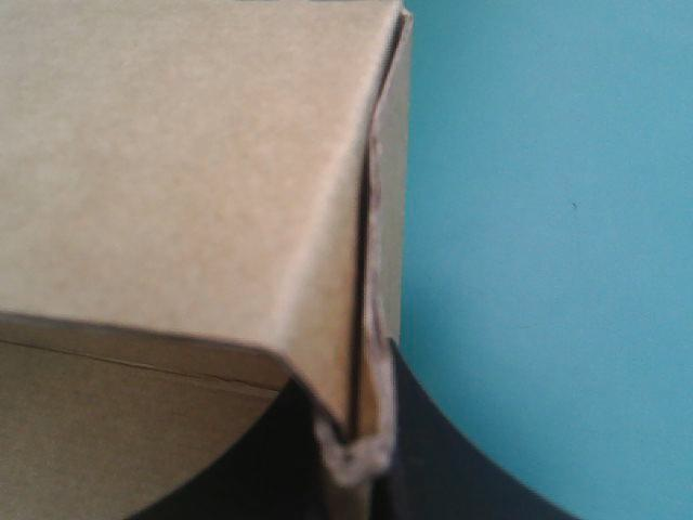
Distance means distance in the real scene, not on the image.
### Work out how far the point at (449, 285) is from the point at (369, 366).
7.1 in

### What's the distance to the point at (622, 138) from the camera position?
10.7 in

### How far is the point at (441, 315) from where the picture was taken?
10.4 in

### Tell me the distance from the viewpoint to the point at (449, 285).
10.5 in

